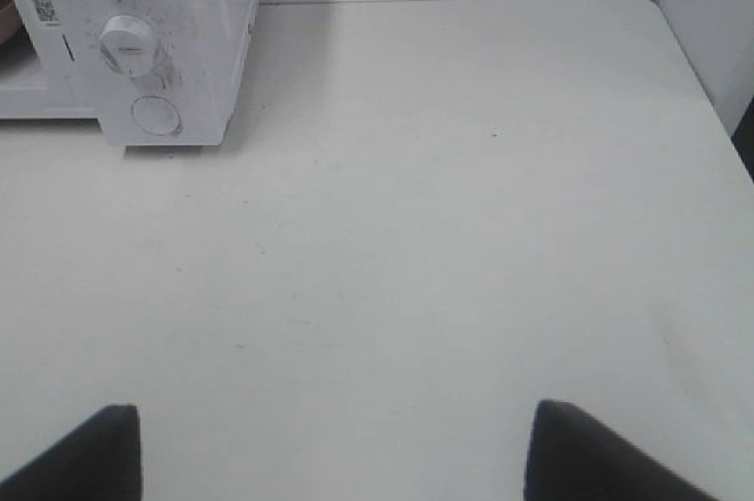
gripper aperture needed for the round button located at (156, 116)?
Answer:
~0.035 meters
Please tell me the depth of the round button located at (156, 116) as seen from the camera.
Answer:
~0.501 meters
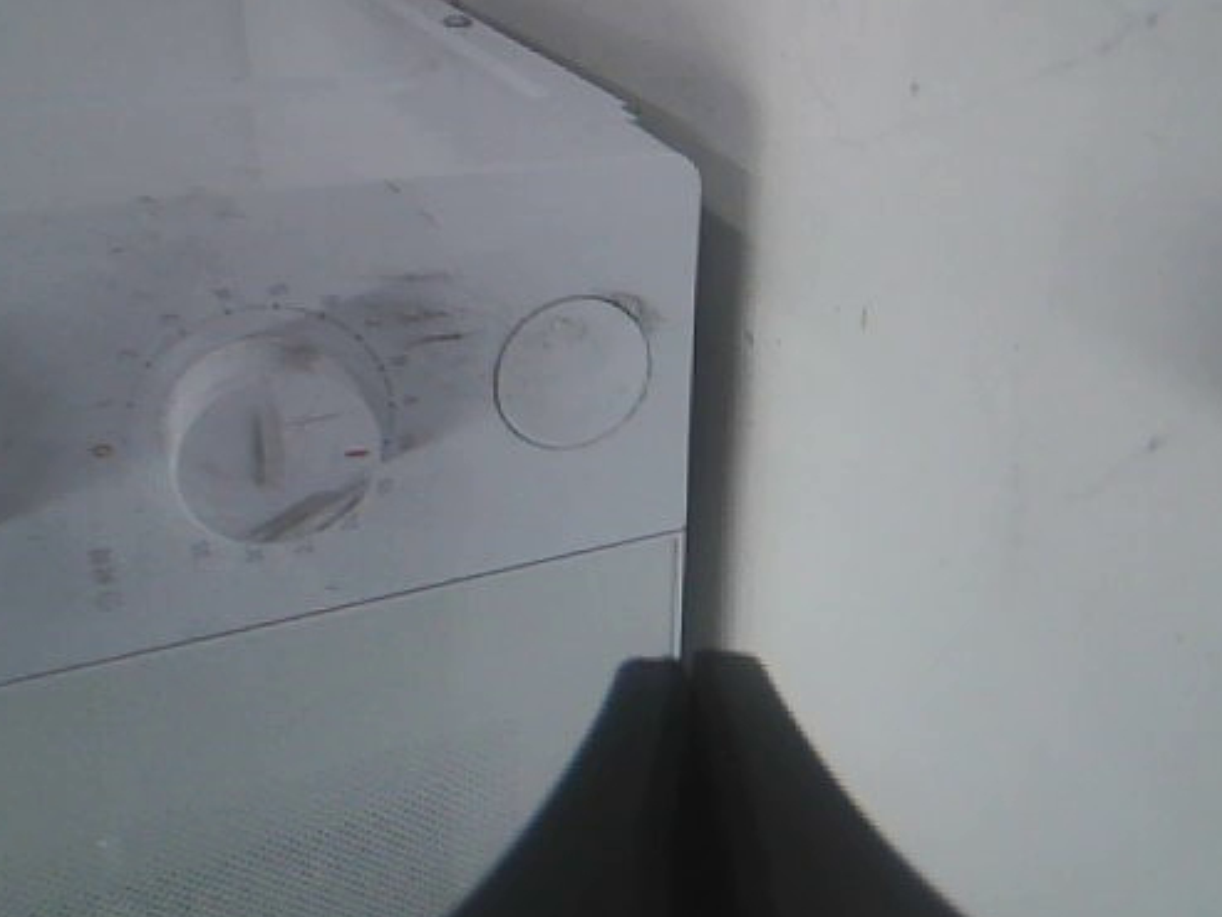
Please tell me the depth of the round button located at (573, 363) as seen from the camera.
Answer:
~0.262 meters
